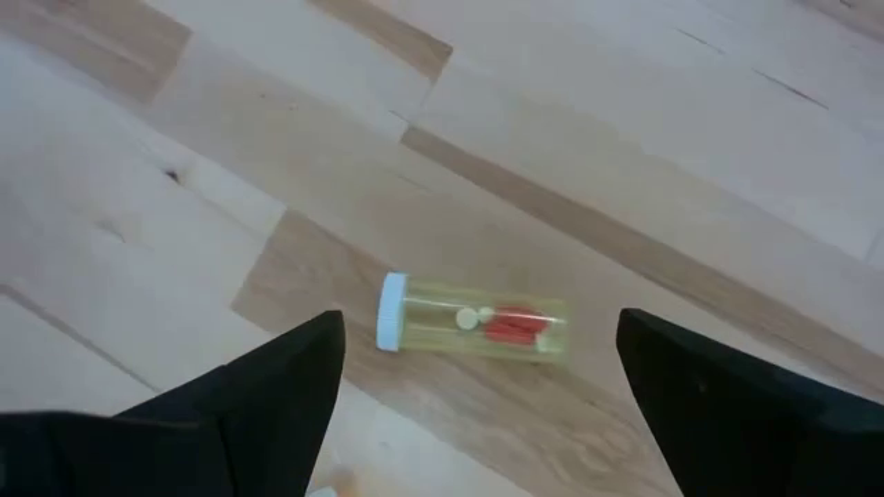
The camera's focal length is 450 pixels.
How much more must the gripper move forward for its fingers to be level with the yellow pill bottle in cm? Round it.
5 cm.
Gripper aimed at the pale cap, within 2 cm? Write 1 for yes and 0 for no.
0
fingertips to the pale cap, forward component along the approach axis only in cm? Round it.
4 cm.
